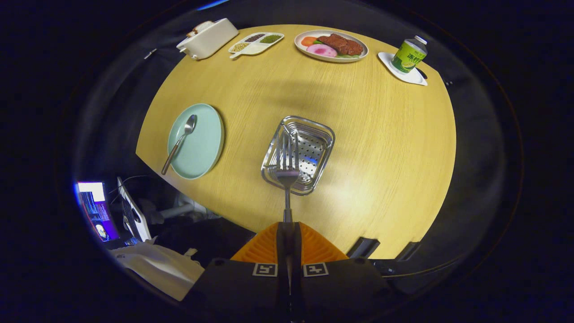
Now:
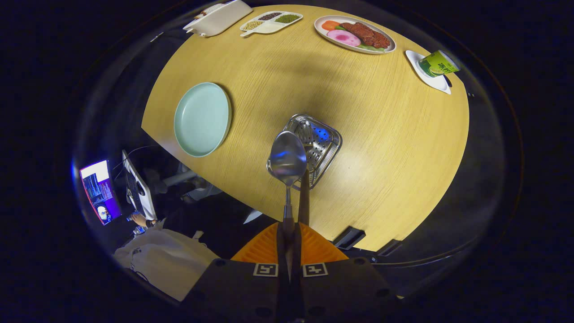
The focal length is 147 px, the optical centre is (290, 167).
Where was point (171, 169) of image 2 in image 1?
[167, 203]
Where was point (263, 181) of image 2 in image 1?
[259, 201]
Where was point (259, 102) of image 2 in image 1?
[250, 120]
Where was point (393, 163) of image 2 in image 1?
[390, 162]
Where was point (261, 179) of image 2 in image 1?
[258, 199]
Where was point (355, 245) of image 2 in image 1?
[370, 255]
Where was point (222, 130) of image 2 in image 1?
[215, 150]
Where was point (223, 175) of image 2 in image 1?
[218, 197]
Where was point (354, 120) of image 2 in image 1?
[343, 126]
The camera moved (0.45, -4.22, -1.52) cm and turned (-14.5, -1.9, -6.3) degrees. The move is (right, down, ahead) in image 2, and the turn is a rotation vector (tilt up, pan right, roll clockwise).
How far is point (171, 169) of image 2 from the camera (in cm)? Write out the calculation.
Match in image 1: (167, 203)
Lens distortion: too large to triangulate
Estimated depth ≈ 116.6 cm
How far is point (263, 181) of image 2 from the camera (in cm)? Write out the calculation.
Match in image 1: (259, 201)
Lens distortion: too large to triangulate
Estimated depth ≈ 32.4 cm
